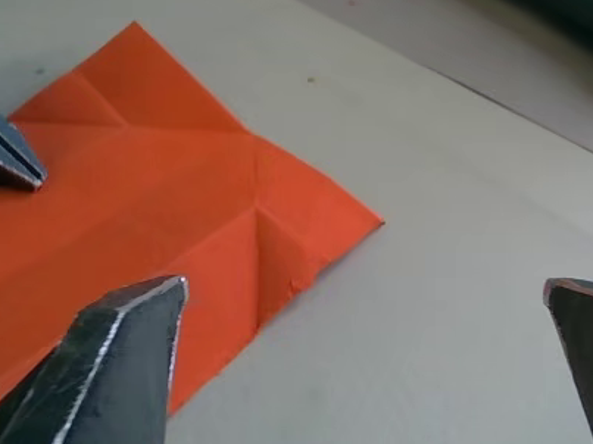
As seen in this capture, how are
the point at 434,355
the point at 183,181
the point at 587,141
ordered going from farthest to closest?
the point at 587,141 > the point at 183,181 > the point at 434,355

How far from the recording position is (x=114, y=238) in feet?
0.647

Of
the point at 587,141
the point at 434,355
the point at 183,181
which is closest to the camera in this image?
the point at 434,355

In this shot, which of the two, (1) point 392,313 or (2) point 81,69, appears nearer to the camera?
(1) point 392,313

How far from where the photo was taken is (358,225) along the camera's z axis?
0.680 feet

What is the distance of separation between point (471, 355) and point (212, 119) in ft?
0.453

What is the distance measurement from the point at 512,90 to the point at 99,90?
0.200 metres

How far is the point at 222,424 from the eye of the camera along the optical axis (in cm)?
15.3

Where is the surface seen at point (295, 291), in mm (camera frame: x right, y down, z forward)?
(0, 23, 186)

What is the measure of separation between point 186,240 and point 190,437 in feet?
0.226

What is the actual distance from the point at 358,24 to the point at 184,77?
0.396ft

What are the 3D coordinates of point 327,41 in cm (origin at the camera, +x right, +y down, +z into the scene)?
(1.6, -9.5, 30.3)

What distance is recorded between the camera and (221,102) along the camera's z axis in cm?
25.1

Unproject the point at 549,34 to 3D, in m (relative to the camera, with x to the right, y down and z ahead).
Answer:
(0.159, -0.118, 0.351)

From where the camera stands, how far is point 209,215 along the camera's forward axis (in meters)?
0.204

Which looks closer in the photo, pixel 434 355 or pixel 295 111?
pixel 434 355

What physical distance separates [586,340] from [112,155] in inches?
7.29

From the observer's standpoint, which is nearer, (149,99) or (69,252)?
(69,252)

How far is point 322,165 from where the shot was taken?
229 millimetres

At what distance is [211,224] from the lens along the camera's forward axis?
0.201 meters

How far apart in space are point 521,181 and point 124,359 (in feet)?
0.669

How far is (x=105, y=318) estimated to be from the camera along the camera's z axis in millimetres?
77

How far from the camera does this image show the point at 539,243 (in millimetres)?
212
